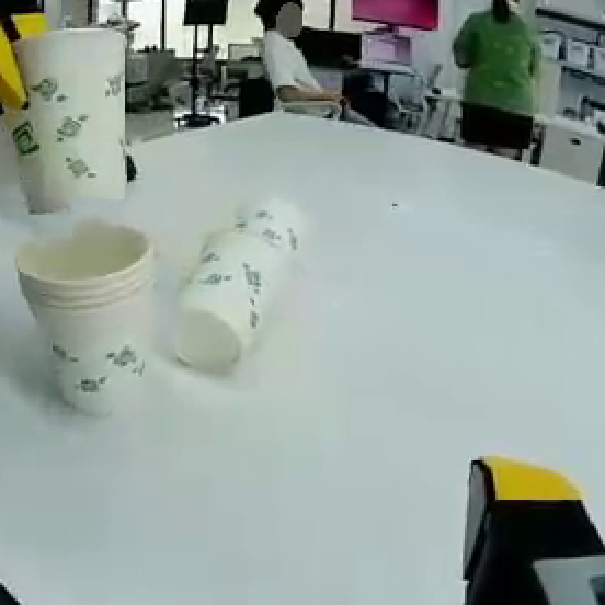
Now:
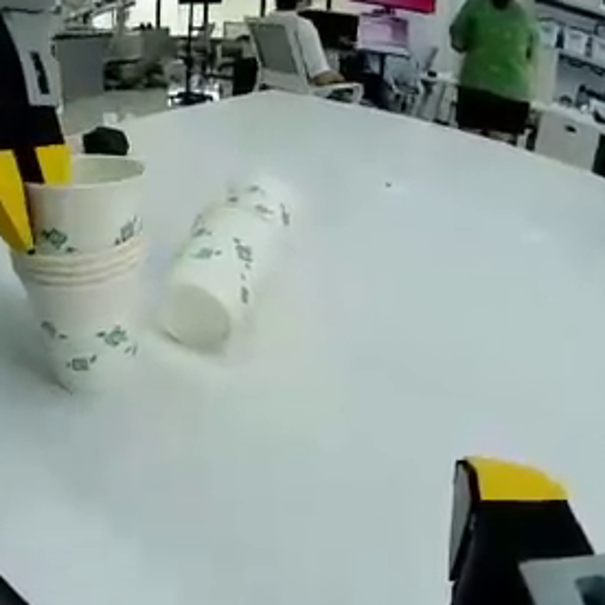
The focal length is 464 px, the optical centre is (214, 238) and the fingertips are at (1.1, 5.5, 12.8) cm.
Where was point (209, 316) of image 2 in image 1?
[219, 341]
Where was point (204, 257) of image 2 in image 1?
[213, 283]
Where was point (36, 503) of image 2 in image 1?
[39, 521]
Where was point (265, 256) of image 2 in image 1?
[273, 280]
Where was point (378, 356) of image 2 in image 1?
[386, 373]
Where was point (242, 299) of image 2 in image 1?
[251, 323]
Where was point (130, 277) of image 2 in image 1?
[138, 300]
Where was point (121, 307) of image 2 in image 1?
[130, 330]
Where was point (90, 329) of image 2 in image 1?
[100, 351]
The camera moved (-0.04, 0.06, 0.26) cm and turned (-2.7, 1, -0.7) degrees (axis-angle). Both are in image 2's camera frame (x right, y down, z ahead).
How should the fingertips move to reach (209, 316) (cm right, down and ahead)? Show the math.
Match in image 1: (219, 341)
Lens distortion: small
Without the rotation = (219, 341) rotated by (2.7, -1, 0.7) degrees = (210, 318)
Parallax in y = 318 - 316 = 2 px, too small to triangulate
Depth: about 28.4 cm
Right of the camera = (x - centre x) * depth / focal length = (209 - 214) * 28.4 / 464 = -0.3 cm
Down from the camera = (y - centre y) * depth / focal length = (316 - 238) * 28.4 / 464 = 4.8 cm
Offset = (right, down, depth) - fingertips = (-0.3, 4.8, 28.4) - (1.1, 5.5, 12.8) = (-1.4, -0.7, 15.6) cm
Between the fingers? no
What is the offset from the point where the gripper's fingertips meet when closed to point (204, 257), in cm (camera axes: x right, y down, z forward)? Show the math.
Match in image 1: (213, 283)
Lens distortion: small
Without the rotation = (213, 283) rotated by (2.7, -1, 0.7) degrees = (205, 261)
Parallax in y = 261 - 257 = 4 px, too small to triangulate
Depth: about 29.5 cm
Right of the camera = (x - centre x) * depth / focal length = (204 - 214) * 29.5 / 464 = -0.6 cm
Down from the camera = (y - centre y) * depth / focal length = (257 - 238) * 29.5 / 464 = 1.2 cm
Offset = (right, down, depth) - fingertips = (-0.6, 1.2, 29.5) - (1.1, 5.5, 12.8) = (-1.7, -4.3, 16.7) cm
Between the fingers? no
